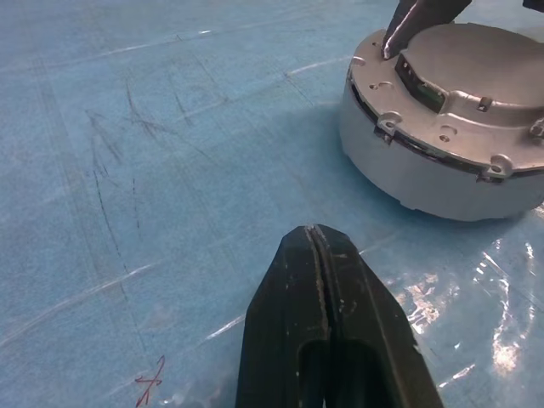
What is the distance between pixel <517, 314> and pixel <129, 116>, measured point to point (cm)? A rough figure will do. 18 centimeters
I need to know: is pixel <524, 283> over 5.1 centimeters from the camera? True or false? true
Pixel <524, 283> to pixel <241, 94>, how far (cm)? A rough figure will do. 15 centimeters
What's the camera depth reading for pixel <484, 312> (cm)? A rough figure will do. 12 centimeters
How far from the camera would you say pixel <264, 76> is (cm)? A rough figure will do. 19 centimeters
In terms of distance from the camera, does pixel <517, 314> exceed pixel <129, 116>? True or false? false
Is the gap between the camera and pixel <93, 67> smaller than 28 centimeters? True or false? true
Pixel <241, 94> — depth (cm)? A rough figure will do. 18 centimeters
